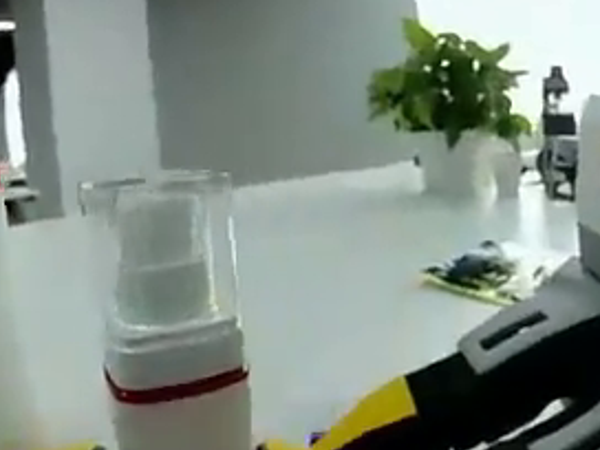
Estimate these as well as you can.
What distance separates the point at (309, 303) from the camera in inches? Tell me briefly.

Estimated at 14.3 inches.

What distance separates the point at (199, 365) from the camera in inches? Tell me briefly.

Estimated at 3.5 inches.

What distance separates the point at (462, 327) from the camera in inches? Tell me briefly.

Estimated at 11.9 inches.

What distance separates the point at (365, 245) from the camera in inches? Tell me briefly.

Estimated at 21.3 inches.

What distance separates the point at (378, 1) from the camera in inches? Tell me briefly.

Estimated at 95.8 inches.

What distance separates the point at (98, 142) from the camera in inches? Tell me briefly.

Estimated at 100.4 inches.

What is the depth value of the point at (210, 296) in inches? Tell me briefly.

Estimated at 3.6 inches.

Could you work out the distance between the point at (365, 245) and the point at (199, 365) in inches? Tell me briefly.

18.2 inches or so.

